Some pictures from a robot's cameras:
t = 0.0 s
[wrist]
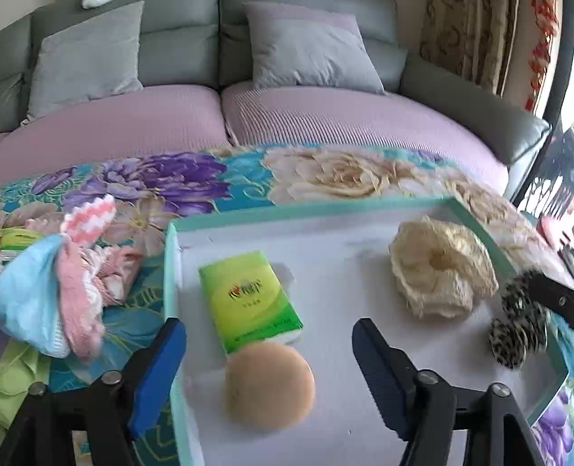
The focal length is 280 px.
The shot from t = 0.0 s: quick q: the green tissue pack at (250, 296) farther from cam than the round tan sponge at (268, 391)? Yes
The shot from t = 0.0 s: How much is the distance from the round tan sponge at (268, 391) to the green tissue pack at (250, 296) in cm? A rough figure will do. Around 6 centimetres, point to point.
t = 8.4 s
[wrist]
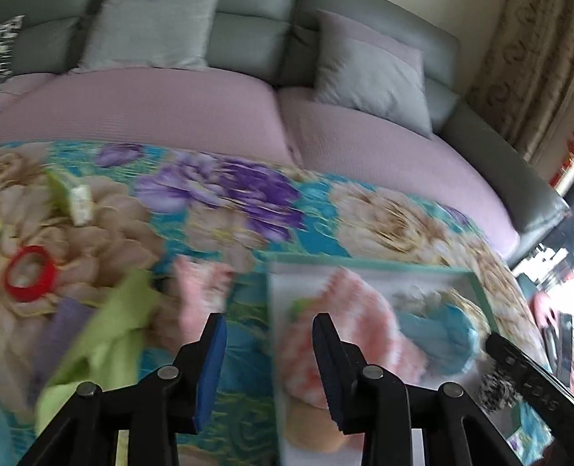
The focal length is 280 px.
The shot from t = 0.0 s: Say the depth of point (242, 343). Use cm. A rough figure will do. 14 centimetres or so.
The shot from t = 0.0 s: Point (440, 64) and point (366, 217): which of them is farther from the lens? Probably point (440, 64).
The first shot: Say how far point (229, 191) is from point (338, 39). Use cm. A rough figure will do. ~73 centimetres
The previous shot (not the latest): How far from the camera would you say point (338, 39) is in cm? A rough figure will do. Looks like 69 centimetres.
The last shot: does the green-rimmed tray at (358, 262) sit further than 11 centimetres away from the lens Yes
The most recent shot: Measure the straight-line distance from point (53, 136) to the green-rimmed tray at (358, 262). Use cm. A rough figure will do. Somewhere around 50 centimetres.
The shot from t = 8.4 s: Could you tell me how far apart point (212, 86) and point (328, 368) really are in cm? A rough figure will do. ~66 centimetres
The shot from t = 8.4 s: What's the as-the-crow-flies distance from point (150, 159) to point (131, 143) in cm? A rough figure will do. I get 7 centimetres.
